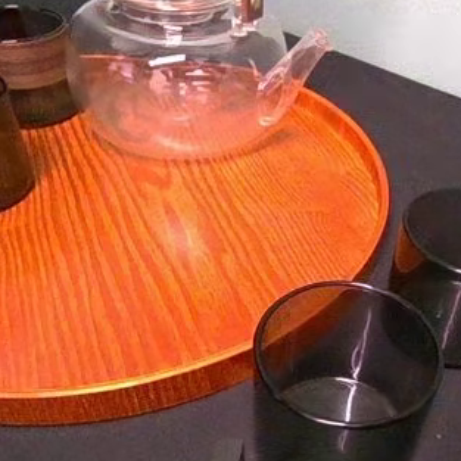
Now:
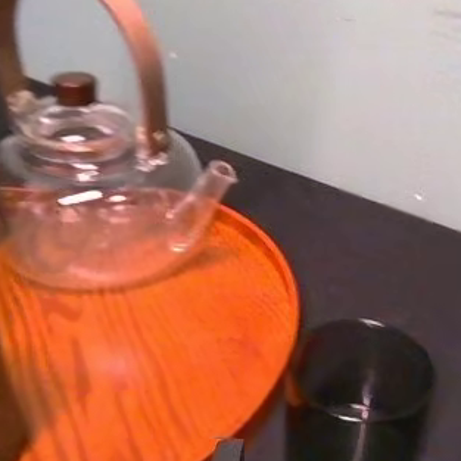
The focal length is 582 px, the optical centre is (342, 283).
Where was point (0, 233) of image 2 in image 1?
[87, 96]
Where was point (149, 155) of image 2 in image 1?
[243, 20]
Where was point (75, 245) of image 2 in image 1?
[161, 112]
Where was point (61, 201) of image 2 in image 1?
[148, 63]
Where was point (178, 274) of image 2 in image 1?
[262, 150]
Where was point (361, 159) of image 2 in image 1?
[440, 48]
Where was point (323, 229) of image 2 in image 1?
[400, 117]
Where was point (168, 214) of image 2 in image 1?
[259, 84]
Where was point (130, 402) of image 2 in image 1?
[226, 264]
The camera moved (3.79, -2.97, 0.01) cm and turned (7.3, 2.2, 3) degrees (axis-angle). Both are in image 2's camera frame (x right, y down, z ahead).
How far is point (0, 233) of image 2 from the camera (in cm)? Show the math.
Match in image 1: (87, 96)
Lens distortion: small
Corrected for the turn = (87, 96) rotated by (-7.3, -2.2, -3) degrees = (61, 186)
Disparity in x = 61 - 0 = 61 px
Pixels from centre = 61 - 342 = -281 px
Depth = (focal length * move right - pixels from centre * move ahead) / disparity = (582 * 3.79 - (-281) * 0.01) / 61 = (2205.78 - (-2.81)) / 61 = 2208.59 / 61 = 36.2 cm
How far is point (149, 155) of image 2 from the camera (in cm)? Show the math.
Match in image 1: (243, 20)
Lens distortion: small
Corrected for the turn = (243, 20) rotated by (-7.3, -2.2, -3) degrees = (214, 109)
Disparity in x = 214 - 149 = 65 px
Pixels from centre = 214 - 342 = -128 px
Depth = (focal length * move right - pixels from centre * move ahead) / disparity = (582 * 3.79 - (-128) * 0.01) / 65 = (2205.78 - (-1.28)) / 65 = 2207.06 / 65 = 34.0 cm
